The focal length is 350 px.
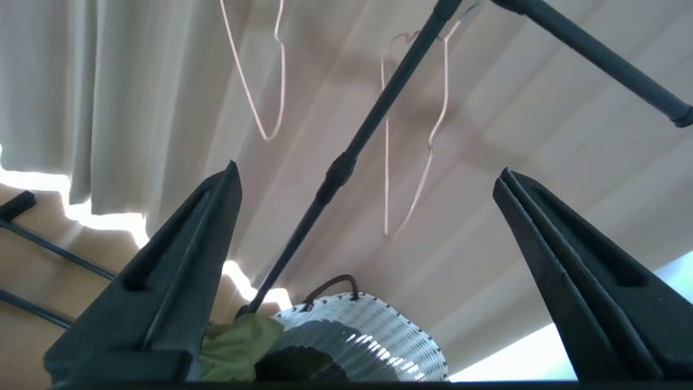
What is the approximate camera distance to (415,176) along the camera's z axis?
0.84m

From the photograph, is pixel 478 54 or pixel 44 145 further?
pixel 44 145

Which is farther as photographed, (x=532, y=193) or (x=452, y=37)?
(x=452, y=37)

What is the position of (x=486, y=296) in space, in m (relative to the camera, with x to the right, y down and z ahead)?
(0.432, 0.310, 1.092)

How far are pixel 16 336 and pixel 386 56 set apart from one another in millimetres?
1017

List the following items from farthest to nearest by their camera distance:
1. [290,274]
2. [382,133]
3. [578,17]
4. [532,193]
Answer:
[290,274] → [382,133] → [578,17] → [532,193]

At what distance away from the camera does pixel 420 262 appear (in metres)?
1.04

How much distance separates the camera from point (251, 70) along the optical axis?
71.7cm

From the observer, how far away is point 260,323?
1.995 feet

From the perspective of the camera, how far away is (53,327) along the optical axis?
828 millimetres

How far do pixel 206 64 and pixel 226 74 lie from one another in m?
0.04

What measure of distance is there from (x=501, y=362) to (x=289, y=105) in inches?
36.88

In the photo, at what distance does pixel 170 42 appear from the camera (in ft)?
2.31

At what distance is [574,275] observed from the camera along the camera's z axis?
0.12 metres

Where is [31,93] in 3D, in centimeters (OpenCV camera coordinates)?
(-73.9, -24.1, 81.1)

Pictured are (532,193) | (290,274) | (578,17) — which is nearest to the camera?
(532,193)

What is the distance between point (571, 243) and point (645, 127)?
776 mm

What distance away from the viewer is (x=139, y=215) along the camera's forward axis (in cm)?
105.6

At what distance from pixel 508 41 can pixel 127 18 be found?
72.1 centimetres

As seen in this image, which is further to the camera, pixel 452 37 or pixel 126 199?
pixel 126 199

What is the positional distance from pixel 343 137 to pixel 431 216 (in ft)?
1.06

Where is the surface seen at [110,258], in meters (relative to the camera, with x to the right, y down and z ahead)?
(-0.669, 0.175, 0.985)

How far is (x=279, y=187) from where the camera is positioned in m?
0.90
